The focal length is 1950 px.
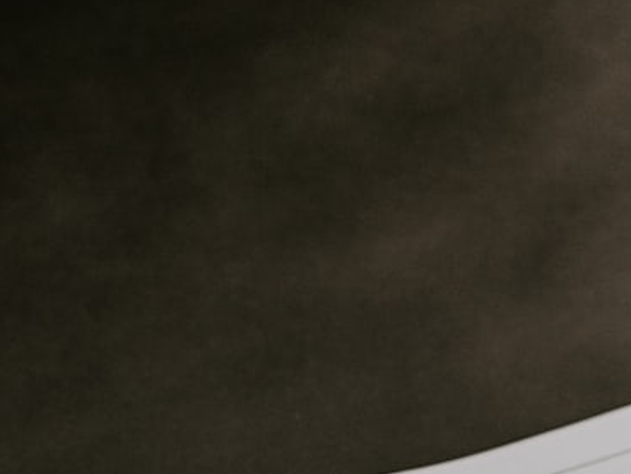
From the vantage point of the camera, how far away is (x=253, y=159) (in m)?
0.83

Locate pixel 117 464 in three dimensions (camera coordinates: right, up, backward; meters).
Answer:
(-0.07, -0.08, -0.67)

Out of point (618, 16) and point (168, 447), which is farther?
point (618, 16)

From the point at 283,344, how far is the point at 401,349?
0.14 ft

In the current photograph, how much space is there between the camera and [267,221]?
788 millimetres

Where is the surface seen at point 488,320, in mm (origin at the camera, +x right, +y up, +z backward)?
(64, -31, -723)

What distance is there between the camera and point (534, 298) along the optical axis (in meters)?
0.73

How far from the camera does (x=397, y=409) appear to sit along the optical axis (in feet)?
2.24

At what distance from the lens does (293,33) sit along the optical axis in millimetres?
921

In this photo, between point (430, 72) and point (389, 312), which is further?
point (430, 72)

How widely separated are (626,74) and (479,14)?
87 mm

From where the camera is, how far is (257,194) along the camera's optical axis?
0.80 m

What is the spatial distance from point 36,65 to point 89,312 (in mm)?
199

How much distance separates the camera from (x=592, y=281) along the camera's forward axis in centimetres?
74

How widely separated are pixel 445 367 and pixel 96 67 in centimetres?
28

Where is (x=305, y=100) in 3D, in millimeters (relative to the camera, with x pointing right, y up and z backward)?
(-4, 60, -868)

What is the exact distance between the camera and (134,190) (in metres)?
0.81

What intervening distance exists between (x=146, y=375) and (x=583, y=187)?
0.20m

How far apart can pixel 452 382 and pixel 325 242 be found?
0.34 ft

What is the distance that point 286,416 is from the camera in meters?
0.68

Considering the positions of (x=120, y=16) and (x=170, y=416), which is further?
(x=120, y=16)
